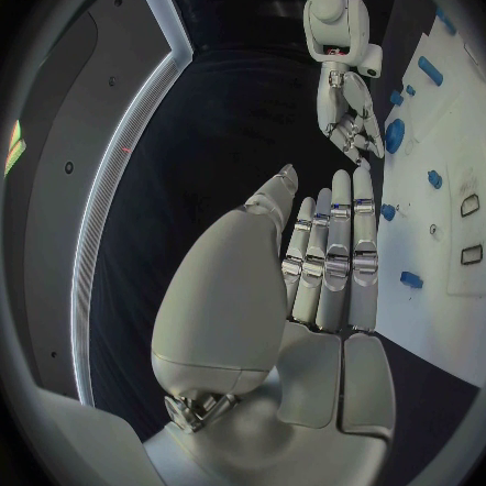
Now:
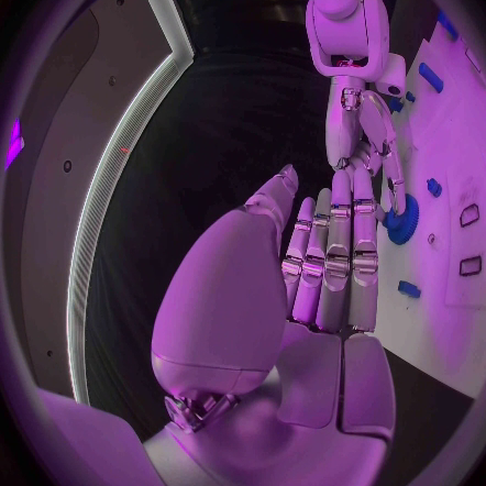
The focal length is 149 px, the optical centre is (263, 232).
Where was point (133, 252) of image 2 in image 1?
[136, 251]
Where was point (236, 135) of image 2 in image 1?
[237, 132]
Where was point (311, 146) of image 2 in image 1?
[312, 141]
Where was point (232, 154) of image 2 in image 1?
[233, 150]
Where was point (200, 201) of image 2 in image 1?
[202, 198]
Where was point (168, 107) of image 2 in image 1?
[168, 106]
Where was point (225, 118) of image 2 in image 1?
[226, 114]
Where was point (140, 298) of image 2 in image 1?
[144, 297]
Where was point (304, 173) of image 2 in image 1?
[305, 167]
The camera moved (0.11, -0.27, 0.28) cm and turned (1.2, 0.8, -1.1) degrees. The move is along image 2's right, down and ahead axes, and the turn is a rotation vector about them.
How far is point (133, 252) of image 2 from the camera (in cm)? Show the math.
In image 1: (136, 251)
Lens distortion: too large to triangulate
Depth ≈ 67.8 cm
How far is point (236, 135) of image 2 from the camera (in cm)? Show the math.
In image 1: (237, 132)
Lens distortion: too large to triangulate
Depth ≈ 71.2 cm
